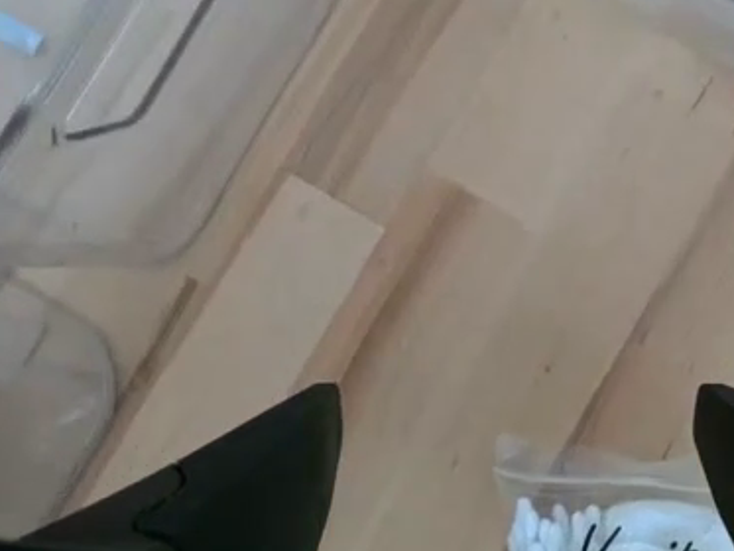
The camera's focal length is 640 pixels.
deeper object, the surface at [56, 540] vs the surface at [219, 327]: surface at [219, 327]
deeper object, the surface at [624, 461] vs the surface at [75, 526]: surface at [624, 461]
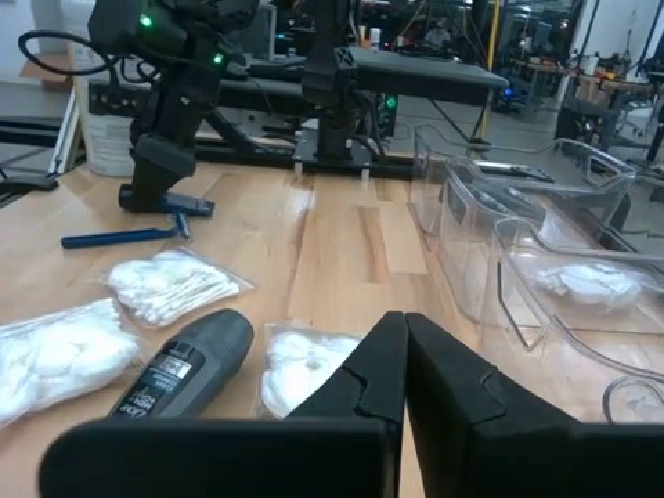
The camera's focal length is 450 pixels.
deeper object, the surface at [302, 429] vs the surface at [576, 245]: surface at [576, 245]
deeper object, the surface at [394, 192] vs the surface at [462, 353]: surface at [394, 192]
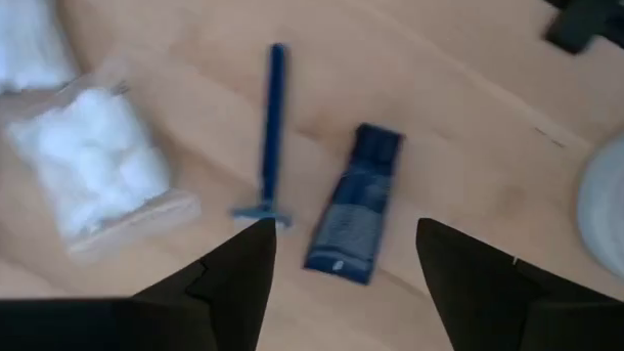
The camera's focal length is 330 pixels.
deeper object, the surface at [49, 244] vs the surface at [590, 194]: surface at [49, 244]
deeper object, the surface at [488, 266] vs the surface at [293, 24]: surface at [293, 24]
